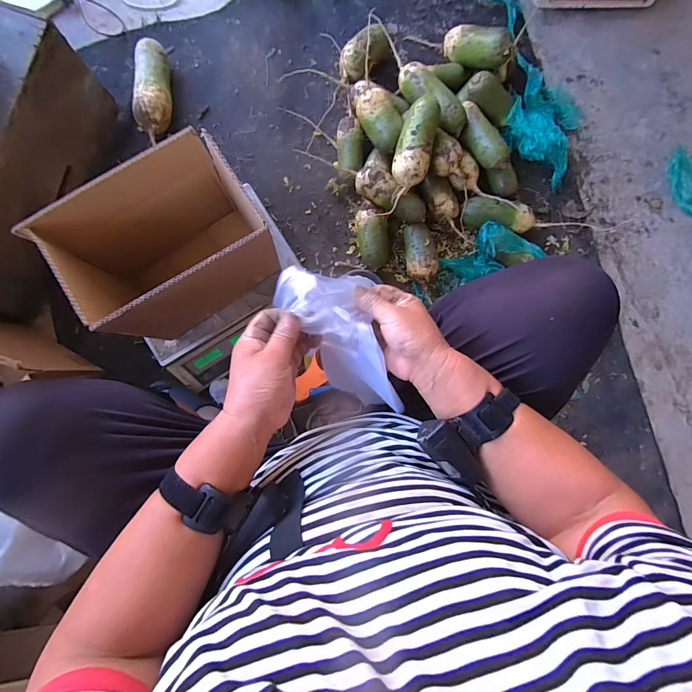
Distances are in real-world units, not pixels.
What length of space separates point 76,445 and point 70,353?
0.552 m

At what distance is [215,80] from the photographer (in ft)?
2.563

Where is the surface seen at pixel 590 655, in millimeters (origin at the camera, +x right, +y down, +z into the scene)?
(117, 148, 174)

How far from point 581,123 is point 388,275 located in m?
0.618

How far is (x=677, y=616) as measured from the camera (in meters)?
0.179

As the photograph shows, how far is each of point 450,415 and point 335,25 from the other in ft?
3.167

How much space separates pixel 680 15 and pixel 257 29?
1.075 metres

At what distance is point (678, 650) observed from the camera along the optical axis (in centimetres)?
16.9

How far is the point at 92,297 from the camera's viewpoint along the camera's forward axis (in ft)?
1.500

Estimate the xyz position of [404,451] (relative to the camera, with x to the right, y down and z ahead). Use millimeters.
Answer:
(64, 113, 380)

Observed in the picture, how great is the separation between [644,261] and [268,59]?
1.022 meters

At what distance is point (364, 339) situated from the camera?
367mm

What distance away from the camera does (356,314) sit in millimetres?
389

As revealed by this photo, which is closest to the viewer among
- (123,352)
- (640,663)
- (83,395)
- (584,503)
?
(640,663)

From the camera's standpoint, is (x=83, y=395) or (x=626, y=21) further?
(x=626, y=21)

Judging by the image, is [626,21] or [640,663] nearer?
[640,663]

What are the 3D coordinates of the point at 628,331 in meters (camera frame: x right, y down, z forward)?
(0.675, -0.037, 0.834)

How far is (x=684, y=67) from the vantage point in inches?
33.93

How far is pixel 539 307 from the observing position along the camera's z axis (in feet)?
1.233

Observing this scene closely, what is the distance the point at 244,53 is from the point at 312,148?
0.895ft

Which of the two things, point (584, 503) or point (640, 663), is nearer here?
point (640, 663)

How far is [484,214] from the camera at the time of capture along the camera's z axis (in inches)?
30.21

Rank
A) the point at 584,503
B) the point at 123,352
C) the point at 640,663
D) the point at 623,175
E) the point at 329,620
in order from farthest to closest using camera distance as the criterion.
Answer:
1. the point at 623,175
2. the point at 123,352
3. the point at 584,503
4. the point at 329,620
5. the point at 640,663
